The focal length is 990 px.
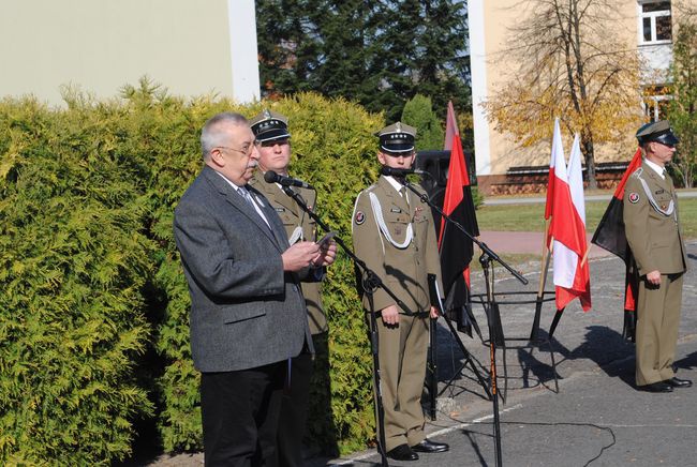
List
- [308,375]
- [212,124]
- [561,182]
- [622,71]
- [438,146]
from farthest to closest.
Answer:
[622,71] > [438,146] > [561,182] > [308,375] > [212,124]

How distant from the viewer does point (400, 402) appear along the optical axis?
6.36 m

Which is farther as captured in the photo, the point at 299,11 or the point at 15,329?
the point at 299,11

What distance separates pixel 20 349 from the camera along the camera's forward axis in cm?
475

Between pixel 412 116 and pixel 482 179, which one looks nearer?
pixel 412 116

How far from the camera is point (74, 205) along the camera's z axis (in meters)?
5.06

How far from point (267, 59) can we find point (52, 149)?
5233 centimetres

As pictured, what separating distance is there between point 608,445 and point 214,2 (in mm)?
8663

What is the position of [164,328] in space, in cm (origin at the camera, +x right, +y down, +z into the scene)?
(-109, 56, 589)

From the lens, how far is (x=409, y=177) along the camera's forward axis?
7.54 m

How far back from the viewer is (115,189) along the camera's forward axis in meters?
5.30

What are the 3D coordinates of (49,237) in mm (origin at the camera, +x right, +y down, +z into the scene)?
(-1475, 19, 4891)

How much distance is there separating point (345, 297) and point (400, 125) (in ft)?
3.85

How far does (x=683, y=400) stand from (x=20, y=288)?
198 inches

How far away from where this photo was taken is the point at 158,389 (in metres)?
6.02

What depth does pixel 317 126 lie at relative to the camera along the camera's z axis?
21.3 ft

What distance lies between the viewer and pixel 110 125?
5457 mm

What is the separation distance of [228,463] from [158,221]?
2.05 metres

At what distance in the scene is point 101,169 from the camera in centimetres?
527

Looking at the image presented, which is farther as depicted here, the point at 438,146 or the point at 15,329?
the point at 438,146

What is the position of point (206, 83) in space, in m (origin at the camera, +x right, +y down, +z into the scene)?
(-1.86, -1.98, 12.98)

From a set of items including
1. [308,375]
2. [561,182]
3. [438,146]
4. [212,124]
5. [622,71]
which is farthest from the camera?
[622,71]

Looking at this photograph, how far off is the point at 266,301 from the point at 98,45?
8469mm
